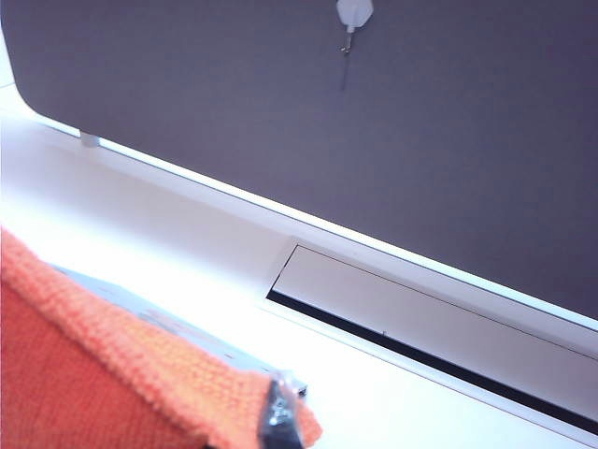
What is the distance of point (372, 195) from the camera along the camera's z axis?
0.462 m

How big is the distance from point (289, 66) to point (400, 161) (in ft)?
0.471

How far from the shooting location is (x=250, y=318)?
1.308 ft

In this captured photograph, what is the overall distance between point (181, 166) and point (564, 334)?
478mm

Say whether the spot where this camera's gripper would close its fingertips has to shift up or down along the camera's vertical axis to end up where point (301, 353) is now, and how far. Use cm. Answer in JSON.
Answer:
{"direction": "down", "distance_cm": 7.9}

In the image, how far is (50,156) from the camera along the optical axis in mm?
537

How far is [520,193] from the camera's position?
0.407 meters

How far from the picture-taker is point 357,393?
360 millimetres

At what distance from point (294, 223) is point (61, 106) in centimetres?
32.9

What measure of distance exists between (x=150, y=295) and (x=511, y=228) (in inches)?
14.15

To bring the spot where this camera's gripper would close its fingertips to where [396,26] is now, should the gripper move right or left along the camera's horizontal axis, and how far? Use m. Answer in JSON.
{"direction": "right", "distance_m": 0.087}

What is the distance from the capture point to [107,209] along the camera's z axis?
1.574ft

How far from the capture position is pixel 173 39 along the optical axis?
436mm

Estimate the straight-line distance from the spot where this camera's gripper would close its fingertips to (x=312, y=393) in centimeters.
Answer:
27.7

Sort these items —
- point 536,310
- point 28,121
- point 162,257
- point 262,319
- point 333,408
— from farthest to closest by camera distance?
point 28,121 → point 536,310 → point 162,257 → point 262,319 → point 333,408

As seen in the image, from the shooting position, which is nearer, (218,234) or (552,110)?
(552,110)

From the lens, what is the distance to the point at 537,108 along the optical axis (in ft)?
1.184

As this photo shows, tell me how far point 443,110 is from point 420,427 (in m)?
0.273

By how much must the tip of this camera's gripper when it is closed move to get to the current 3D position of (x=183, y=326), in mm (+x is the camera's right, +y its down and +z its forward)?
(-97, 54, 278)

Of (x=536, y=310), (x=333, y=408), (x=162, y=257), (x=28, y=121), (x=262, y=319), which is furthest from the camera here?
(x=28, y=121)

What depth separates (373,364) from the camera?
0.385 meters

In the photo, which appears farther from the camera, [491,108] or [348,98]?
[348,98]

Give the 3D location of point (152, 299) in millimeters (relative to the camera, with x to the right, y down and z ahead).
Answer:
(-141, 71, 396)

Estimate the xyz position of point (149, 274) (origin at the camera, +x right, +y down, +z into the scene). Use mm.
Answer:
(-151, 50, 418)

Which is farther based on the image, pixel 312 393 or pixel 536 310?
pixel 536 310

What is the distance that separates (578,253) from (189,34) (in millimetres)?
445

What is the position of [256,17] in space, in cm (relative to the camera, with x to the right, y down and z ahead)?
(-4.4, -19.1, 39.6)
